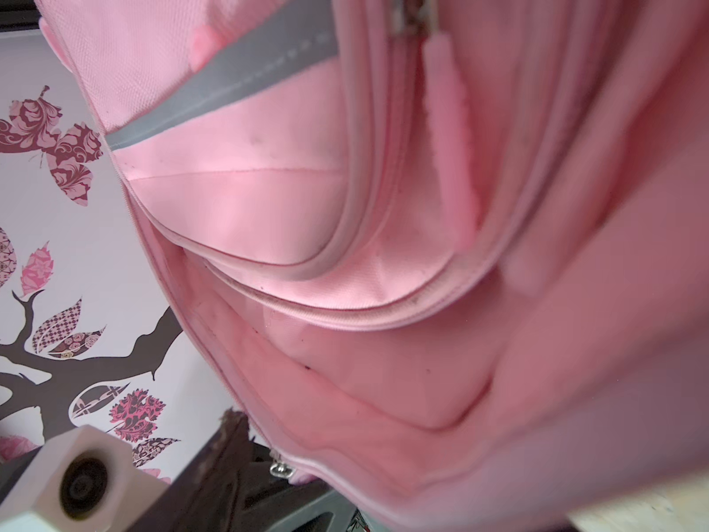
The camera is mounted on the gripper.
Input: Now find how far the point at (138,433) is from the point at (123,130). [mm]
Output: 593 millimeters
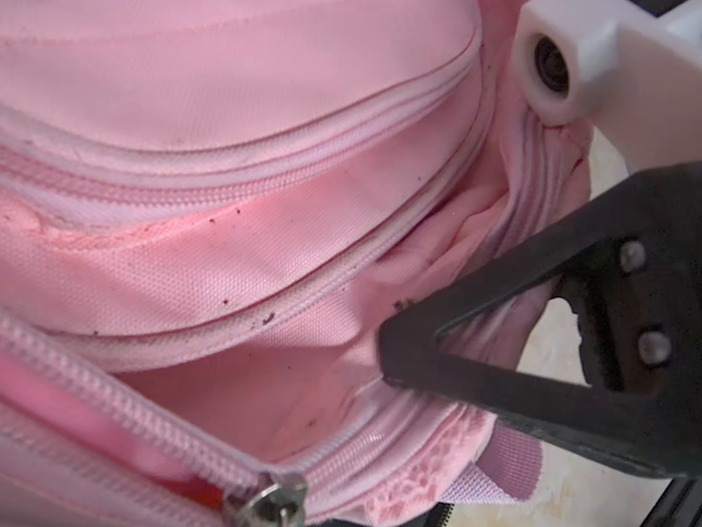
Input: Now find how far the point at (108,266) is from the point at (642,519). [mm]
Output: 505 millimeters
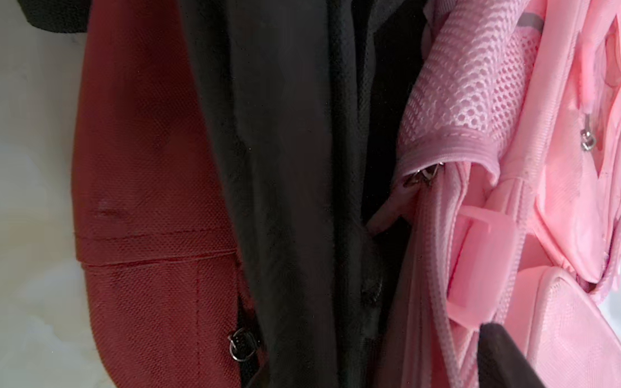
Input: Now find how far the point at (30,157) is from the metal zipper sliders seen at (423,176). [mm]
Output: 158 millimeters
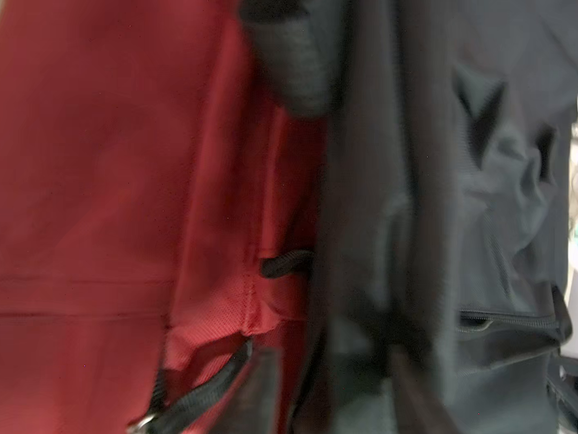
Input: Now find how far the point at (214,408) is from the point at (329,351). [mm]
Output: 59 millimeters
